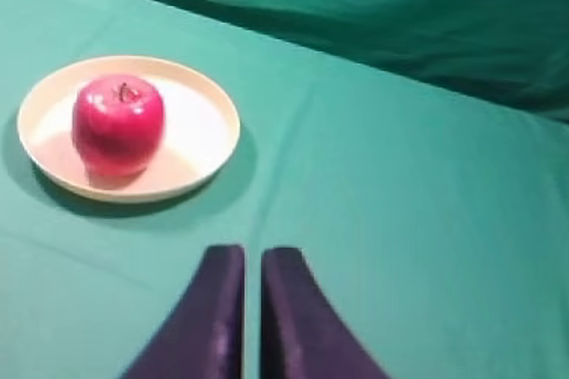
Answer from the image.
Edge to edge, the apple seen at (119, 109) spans 5.8 centimeters.
